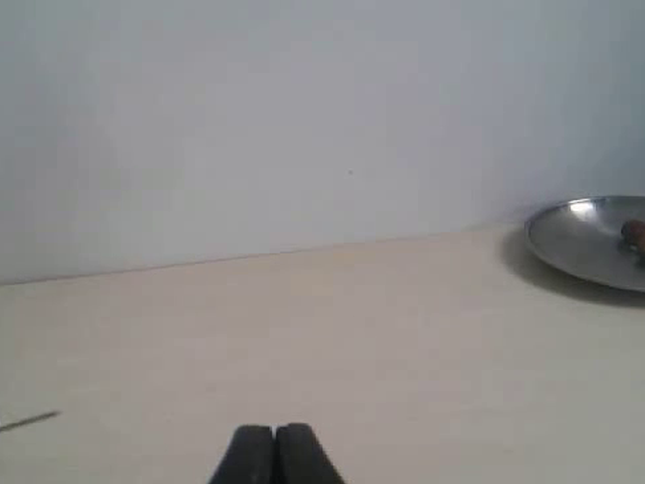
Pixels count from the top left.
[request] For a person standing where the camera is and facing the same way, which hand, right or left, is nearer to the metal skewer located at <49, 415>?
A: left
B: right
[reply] A: left
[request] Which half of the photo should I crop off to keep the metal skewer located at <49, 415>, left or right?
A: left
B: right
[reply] B: right
